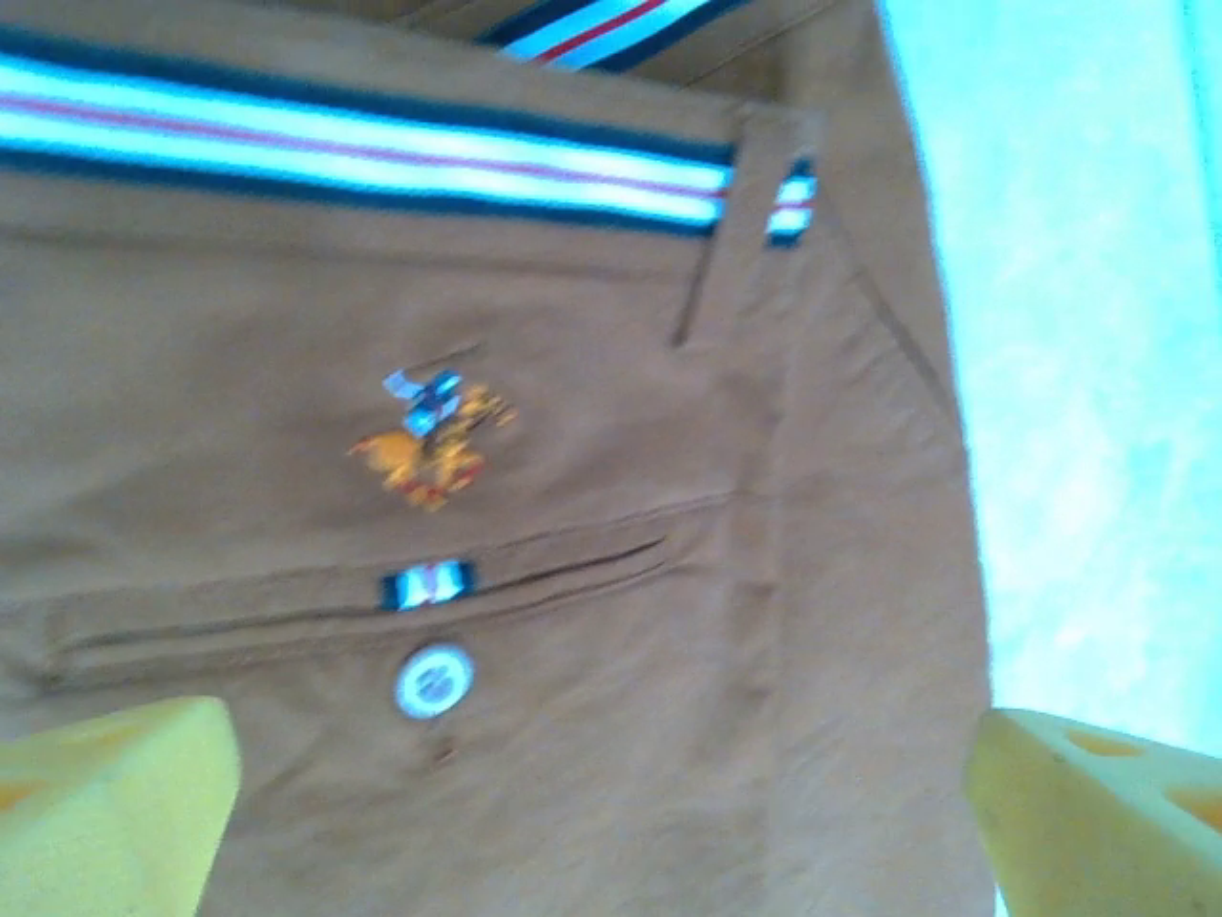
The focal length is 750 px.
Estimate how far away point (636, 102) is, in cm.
14.8
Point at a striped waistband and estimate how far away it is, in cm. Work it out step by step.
Position in the image: (382, 161)
Opposite edges: (349, 204), (367, 95)
Size in pixels = sqrt((367 - 349)^2 + (204 - 95)^2) = 110 px
True size: about 1.8 cm
Distance from the camera = focal length * true size / size in pixels = 750 * 1.8 / 110 = 12.3 cm
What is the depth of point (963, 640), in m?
0.30
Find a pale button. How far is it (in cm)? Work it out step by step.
Position in the image: (436, 679)
Opposite edges: (397, 703), (469, 656)
Size in pixels = sqrt((469 - 397)^2 + (703 - 656)^2) = 86 px
True size: about 1.7 cm
Distance from the camera = focal length * true size / size in pixels = 750 * 1.7 / 86 = 14.8 cm
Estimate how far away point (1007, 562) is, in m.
0.30
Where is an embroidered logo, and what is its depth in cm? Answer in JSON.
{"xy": [436, 444], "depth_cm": 15.3}
